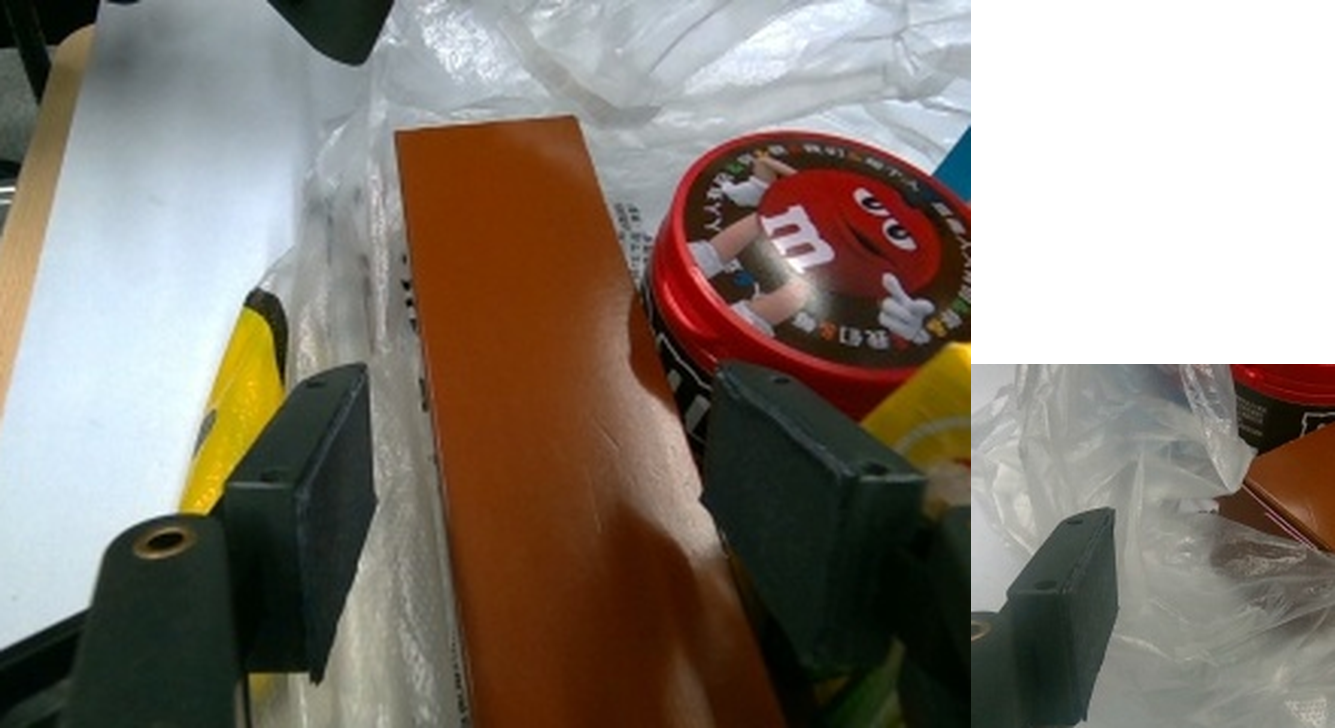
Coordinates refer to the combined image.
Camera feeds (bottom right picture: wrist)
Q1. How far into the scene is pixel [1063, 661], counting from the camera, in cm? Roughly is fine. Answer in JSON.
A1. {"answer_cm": 7}

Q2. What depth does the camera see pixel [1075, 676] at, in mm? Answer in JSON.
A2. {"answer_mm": 76}

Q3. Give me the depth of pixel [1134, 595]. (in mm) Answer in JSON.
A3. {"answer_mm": 160}

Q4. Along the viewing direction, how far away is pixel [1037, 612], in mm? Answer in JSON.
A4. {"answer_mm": 73}

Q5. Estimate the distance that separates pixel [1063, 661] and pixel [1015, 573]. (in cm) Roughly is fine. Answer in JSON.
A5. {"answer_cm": 11}

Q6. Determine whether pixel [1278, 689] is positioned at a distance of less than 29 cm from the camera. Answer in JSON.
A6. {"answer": true}

